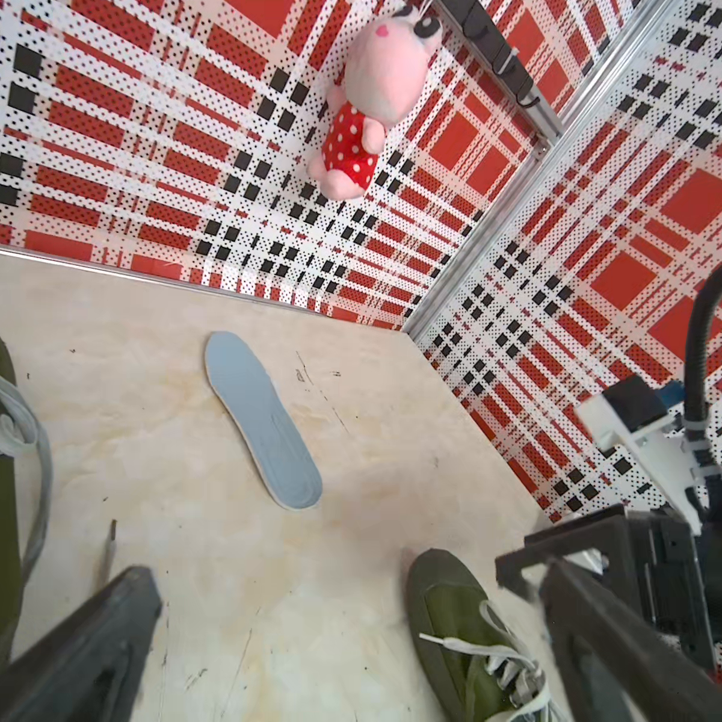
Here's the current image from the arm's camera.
Question: What does the arm have to do, in the gripper's frame, to bring its fingertips to the shoe at (488, 680)?
Answer: To get to the shoe at (488, 680): 10.8 cm to the right, 26.2 cm down and 11.1 cm forward.

Question: Do you need to move left to be aligned with the pale blue-edged insole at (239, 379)? (Y/N)
Answer: Y.

Question: How far away along the pointing direction is the pale blue-edged insole from the gripper fingertips?
Answer: 34.8 cm more.

